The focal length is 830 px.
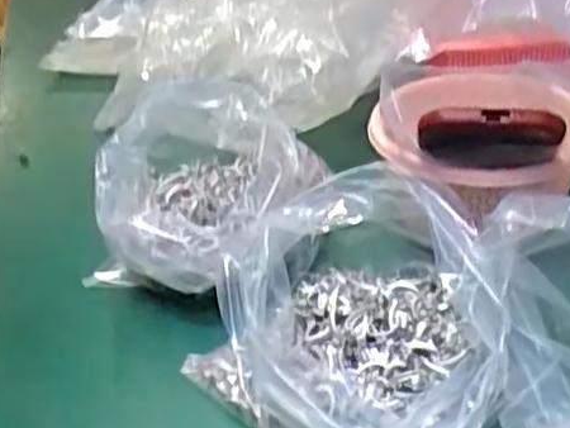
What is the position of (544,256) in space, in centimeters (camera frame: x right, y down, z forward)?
(13.8, 2.3, 43.8)

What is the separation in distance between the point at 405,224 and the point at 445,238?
38 millimetres

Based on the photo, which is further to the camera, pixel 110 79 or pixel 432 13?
pixel 110 79

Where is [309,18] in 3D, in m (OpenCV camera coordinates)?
(0.018, -0.141, 0.615)

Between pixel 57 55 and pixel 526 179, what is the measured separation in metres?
0.52

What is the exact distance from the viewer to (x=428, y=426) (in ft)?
1.31

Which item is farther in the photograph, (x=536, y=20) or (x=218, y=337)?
(x=536, y=20)

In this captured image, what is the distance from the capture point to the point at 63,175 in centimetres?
71.7

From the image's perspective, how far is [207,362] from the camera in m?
0.48

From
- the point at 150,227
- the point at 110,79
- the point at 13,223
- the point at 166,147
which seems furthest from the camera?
the point at 110,79

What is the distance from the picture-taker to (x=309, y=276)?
0.47 metres

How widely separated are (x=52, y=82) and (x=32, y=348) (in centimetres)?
36.9

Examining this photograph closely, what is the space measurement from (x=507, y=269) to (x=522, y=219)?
3.0 cm

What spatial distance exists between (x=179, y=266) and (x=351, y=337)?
120 mm

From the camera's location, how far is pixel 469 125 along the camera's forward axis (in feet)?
1.54

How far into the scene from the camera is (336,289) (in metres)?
0.45

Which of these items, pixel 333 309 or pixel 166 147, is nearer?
pixel 333 309

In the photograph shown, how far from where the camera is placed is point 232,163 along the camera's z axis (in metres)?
0.60

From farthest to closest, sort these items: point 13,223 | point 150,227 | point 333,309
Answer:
point 13,223
point 150,227
point 333,309

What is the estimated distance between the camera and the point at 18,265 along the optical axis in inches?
24.18

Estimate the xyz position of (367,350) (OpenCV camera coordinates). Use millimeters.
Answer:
(44, 72, 432)

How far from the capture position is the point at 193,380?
0.48m

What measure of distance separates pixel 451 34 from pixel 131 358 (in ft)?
1.22
